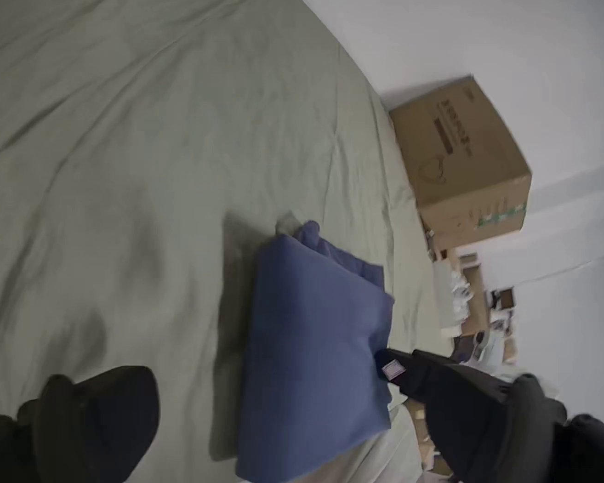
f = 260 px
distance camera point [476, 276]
1.686 meters

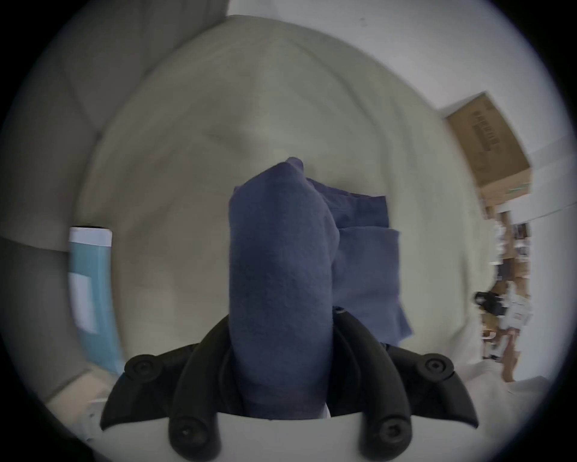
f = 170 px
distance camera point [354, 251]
0.184 meters

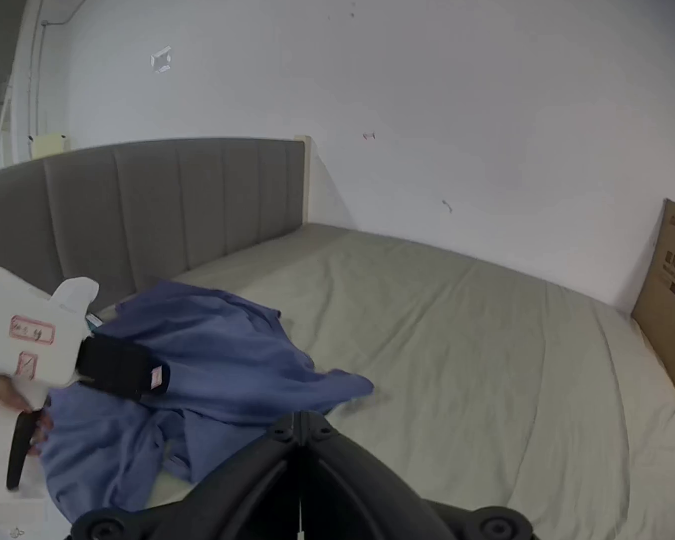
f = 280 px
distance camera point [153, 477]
0.196 meters

